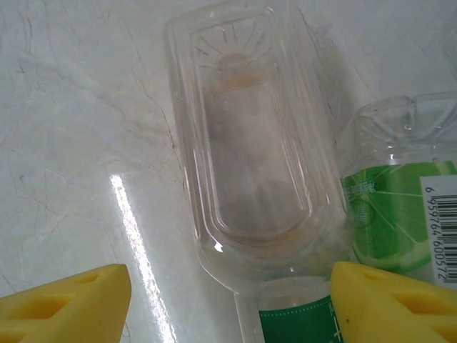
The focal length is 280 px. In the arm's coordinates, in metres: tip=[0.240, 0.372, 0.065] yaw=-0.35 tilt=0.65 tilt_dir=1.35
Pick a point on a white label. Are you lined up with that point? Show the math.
White label: pixel (438, 189)
Spot straight below the gripper: (238, 260)
Offset right in the image: about 0.065 m
Offset up in the image: about 0.028 m
Image right, in the arm's axes = (cos(yaw), sin(yaw)) = (cos(-0.35), sin(-0.35)) = (0.939, -0.343)
Image up, in the arm's axes = (-sin(yaw), cos(yaw)) = (0.343, 0.939)
Move = offset right * image right + offset up * image up = 0.065 * (0.939, -0.343) + 0.028 * (0.343, 0.939) = (0.071, 0.004) m
Target = tip + move = (0.240, 0.372) + (0.071, 0.004) = (0.311, 0.376) m
Distance to move = sqrt(0.071^2 + 0.004^2) = 0.071 m
Lined up (within 0.02 m)? 0.071 >= 0.02, so no
